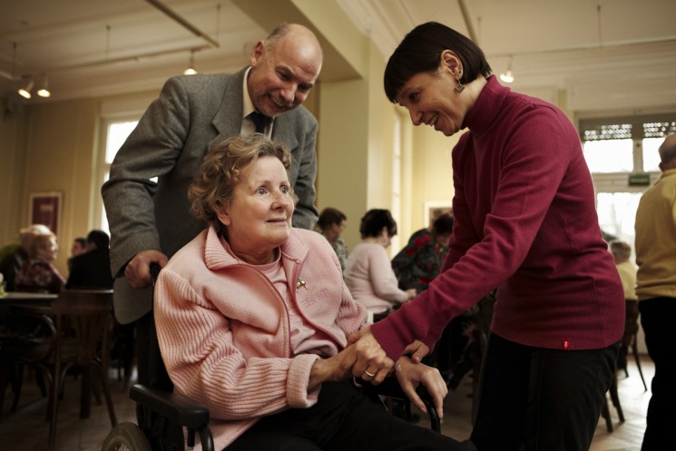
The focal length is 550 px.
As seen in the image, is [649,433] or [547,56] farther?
[547,56]

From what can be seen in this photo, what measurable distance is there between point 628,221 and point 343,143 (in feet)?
14.7

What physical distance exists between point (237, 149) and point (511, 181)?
691mm

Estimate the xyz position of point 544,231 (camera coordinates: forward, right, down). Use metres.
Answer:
(1.27, 0.48, 0.01)

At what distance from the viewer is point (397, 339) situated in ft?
3.70

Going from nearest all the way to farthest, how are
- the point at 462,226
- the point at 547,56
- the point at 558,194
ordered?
the point at 558,194 → the point at 462,226 → the point at 547,56

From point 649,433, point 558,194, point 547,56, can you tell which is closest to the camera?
point 558,194

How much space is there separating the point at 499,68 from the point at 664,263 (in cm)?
624

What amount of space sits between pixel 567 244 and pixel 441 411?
0.48 m

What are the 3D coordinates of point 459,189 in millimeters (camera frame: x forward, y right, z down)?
(1622, 358, -107)

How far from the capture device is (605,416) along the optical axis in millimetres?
3527

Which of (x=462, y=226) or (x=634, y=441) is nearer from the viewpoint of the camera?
(x=462, y=226)

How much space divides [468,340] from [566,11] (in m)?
4.50

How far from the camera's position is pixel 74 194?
8906 millimetres

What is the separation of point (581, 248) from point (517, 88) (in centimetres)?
740

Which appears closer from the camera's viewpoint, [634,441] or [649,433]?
[649,433]

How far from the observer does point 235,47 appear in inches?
293

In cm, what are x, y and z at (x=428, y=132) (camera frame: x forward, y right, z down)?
(851, 140, -143)

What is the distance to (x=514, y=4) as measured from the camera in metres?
6.31

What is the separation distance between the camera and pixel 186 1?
627cm

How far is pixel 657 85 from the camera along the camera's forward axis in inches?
295

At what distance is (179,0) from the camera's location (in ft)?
20.5

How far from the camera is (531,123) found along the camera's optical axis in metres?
1.24
